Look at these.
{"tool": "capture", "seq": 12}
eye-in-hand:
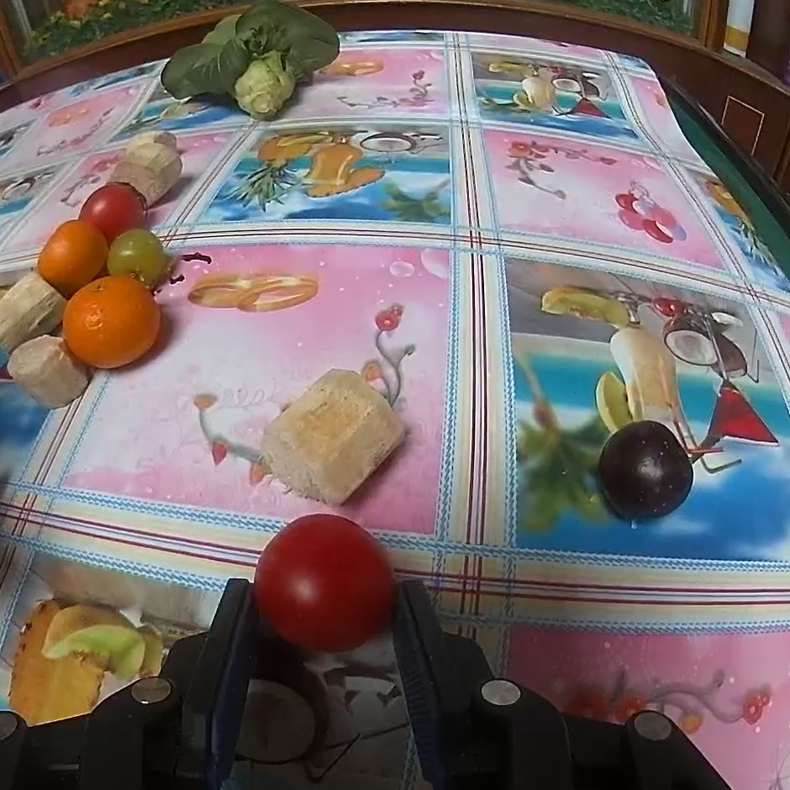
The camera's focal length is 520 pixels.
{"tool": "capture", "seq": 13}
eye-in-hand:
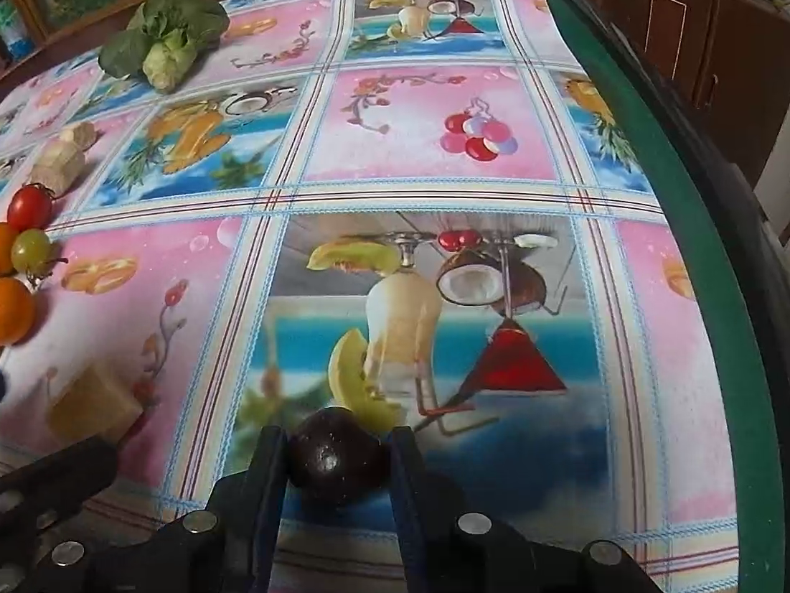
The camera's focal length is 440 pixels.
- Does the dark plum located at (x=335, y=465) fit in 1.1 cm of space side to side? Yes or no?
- no
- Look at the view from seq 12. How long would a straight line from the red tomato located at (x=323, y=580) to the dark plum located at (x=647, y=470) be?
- Best guess: 9 cm.
